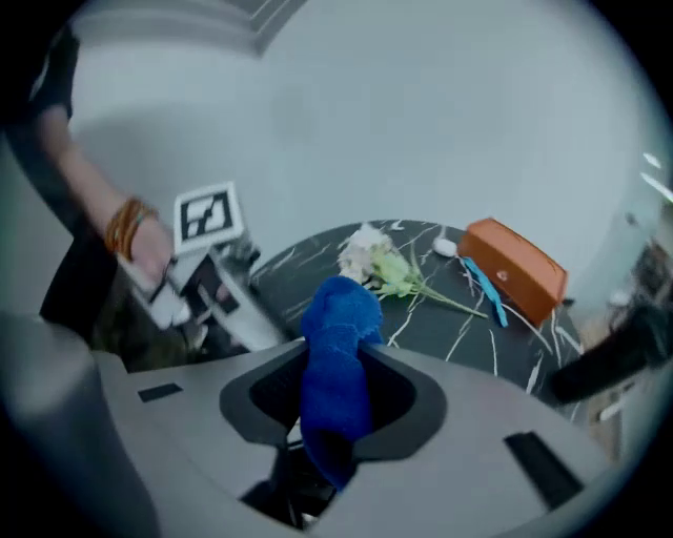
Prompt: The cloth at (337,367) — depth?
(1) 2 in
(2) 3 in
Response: 2

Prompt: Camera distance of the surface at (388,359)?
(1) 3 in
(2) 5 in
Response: 1

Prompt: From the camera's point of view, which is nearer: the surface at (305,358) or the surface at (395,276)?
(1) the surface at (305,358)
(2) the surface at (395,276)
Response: 1

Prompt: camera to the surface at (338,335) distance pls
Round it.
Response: 4 in

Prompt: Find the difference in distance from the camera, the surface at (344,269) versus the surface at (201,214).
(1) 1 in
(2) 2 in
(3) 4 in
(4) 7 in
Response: 4

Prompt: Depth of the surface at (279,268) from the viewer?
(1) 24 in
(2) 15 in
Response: 2

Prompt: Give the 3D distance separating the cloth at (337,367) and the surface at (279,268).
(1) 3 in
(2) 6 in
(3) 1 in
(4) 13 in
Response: 4

